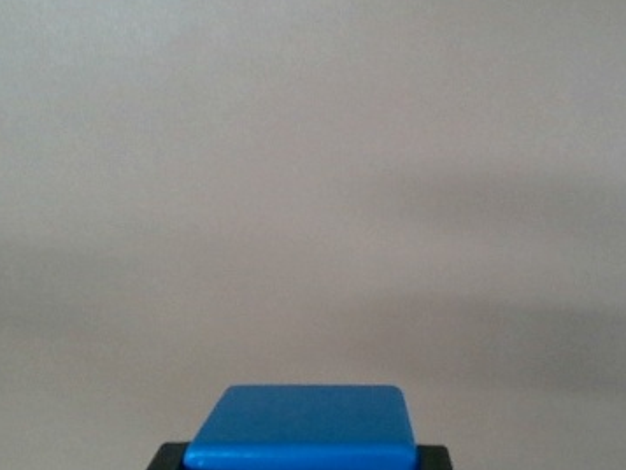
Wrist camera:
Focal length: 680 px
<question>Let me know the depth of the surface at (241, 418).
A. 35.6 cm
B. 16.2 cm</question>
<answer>B</answer>
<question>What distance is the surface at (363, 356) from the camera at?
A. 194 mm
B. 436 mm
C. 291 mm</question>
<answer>B</answer>
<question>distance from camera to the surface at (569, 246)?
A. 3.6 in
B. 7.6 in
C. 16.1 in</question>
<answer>C</answer>
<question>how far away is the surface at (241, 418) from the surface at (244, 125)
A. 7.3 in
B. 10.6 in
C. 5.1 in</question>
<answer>B</answer>
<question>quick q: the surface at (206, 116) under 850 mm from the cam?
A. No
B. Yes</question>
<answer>B</answer>
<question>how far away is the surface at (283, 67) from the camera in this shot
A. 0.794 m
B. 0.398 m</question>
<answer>B</answer>
